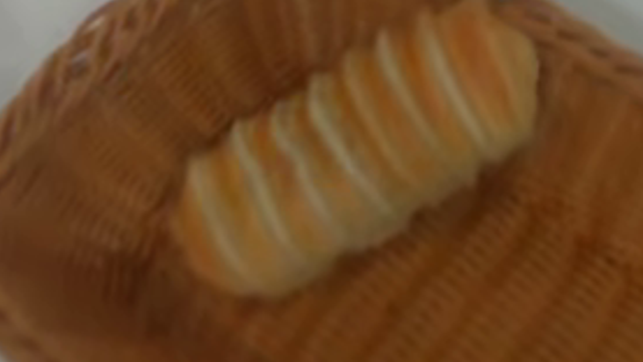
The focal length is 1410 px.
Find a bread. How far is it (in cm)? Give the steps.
Location: (349, 154)
Opposite edges: (186, 261), (529, 43)
Apparent size = √((529 − 186)² + (261 − 43)²) = 406 px
Actual size ≈ 14.5 cm
Depth = focal length × actual size ÷ apparent size = 1410 × 14.5 ÷ 406 = 50.4 cm
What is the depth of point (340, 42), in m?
0.55
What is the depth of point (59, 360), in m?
0.44
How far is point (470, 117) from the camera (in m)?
0.48
